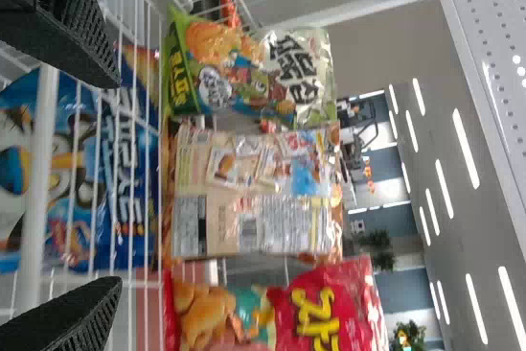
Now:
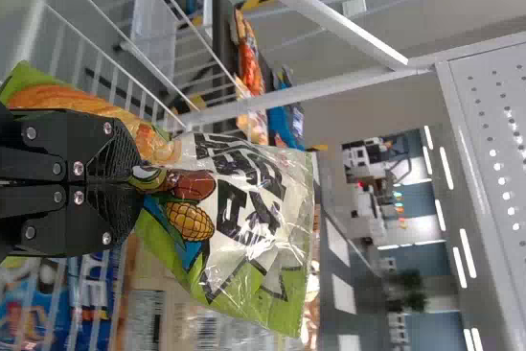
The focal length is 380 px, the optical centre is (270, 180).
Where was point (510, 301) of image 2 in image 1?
[512, 188]
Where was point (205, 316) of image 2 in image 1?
[246, 217]
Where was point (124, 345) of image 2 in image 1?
[172, 247]
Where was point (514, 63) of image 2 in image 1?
out of view
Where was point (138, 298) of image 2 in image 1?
[182, 204]
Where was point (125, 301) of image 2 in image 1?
[169, 209]
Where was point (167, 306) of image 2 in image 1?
[210, 209]
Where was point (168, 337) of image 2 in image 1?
[213, 237]
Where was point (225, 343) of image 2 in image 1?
[266, 241]
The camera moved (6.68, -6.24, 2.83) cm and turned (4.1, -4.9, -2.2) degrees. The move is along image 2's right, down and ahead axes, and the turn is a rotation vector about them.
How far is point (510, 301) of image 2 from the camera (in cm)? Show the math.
Same point in image 1: (512, 188)
Lens distortion: small
Corrected for the turn = (512, 188) rotated by (-4.1, 4.9, 2.2) degrees = (561, 227)
Shift in y = 227 − 301 = -74 px
Pixels from centre = 227 − 180 = 47 px
Depth = (focal length × move down − pixels from centre × move ahead) / shift = (380 × (-6.24) − 47 × 2.83) / (-74) = (-2371.2 − 133.01) / (-74) = -2504.21 / (-74) = 33.8 cm
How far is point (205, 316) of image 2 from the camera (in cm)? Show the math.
Same point in image 1: (246, 217)
Lens distortion: small
Corrected for the turn = (246, 217) rotated by (-4.1, 4.9, 2.2) degrees = (277, 244)
Shift in x = 277 − 205 = 72 px
Pixels from centre = 277 − 270 = 7 px
Depth = (focal length × move right − pixels from centre × move ahead) / shift = (380 × 6.68 − 7 × 2.83) / 72 = (2538.4 − 19.81) / 72 = 2518.59 / 72 = 35.0 cm
